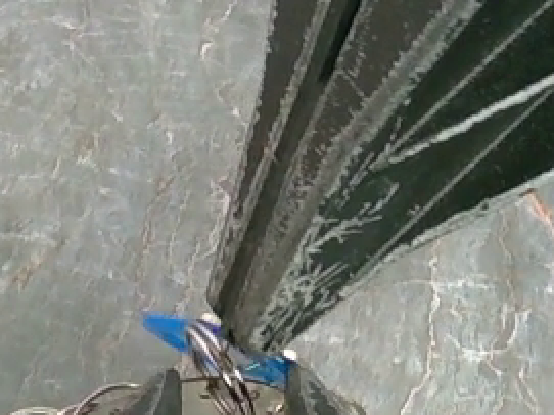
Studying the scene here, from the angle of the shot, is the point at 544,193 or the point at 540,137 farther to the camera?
the point at 544,193

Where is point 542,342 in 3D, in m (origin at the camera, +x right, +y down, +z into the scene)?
(0.125, 0.064, 0.377)

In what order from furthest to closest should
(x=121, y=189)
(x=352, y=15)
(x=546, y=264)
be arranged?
(x=546, y=264), (x=121, y=189), (x=352, y=15)

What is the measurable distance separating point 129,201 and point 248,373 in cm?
23.6

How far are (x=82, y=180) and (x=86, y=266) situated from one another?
45 millimetres

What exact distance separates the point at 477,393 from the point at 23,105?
0.822ft

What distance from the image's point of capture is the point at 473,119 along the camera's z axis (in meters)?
0.114

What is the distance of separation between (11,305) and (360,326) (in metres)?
0.153

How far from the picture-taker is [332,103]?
0.344 ft

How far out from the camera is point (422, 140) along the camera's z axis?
4.53 inches

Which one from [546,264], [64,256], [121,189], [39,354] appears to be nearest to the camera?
[39,354]

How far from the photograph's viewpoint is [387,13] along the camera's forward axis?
9.7 cm

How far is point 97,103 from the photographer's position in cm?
39.5

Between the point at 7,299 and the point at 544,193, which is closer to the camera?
the point at 7,299

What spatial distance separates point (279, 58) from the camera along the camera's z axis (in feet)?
0.366

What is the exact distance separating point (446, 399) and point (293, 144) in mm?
265

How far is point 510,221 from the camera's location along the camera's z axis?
41.1 cm

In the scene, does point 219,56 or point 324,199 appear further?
point 219,56

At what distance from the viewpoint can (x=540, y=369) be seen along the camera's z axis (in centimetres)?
36.9

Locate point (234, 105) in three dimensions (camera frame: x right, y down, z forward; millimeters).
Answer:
(-22, -51, 412)

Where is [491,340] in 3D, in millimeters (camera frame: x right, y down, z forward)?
(99, 62, 372)

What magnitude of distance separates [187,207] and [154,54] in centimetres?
9.3

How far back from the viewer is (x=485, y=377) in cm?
36.1
